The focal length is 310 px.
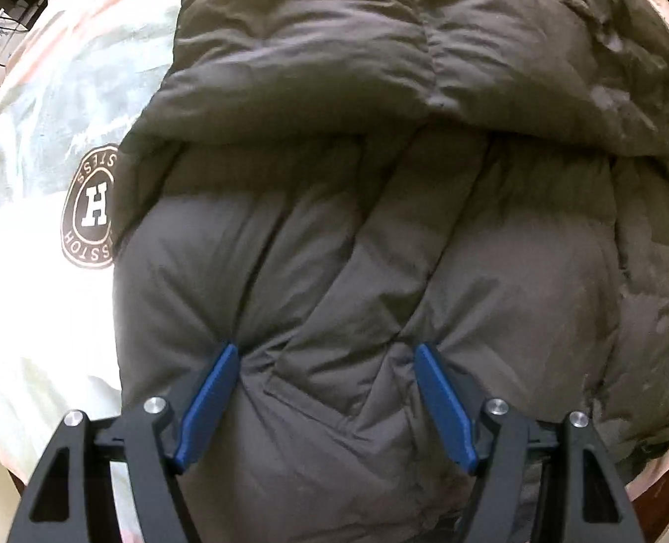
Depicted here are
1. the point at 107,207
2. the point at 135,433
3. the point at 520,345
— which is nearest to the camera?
the point at 135,433

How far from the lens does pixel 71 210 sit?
145 mm

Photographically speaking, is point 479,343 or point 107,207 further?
point 107,207

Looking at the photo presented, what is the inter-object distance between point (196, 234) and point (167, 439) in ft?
0.250

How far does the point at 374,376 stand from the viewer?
0.365ft

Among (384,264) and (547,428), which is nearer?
(547,428)

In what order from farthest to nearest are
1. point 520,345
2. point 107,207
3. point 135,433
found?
point 107,207 → point 520,345 → point 135,433

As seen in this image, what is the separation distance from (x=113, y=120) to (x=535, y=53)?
24.3 cm

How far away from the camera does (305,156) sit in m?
0.115

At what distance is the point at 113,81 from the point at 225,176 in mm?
161

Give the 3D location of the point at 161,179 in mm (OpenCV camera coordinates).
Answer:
(-80, -42, 119)

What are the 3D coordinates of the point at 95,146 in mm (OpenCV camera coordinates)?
(-163, -85, 146)

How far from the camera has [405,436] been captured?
0.107 m

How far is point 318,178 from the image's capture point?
0.114 m

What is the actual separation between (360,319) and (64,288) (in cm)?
19.3

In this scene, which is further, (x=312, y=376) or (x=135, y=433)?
(x=312, y=376)

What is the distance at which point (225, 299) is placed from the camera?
0.111 m

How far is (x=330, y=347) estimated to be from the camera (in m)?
0.110

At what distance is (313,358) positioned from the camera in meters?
0.109

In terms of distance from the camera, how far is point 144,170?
4.63 inches

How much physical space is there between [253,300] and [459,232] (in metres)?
0.087

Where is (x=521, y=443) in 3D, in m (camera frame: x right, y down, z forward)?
(0.048, 0.044, 0.057)

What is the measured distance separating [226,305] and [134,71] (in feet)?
0.626
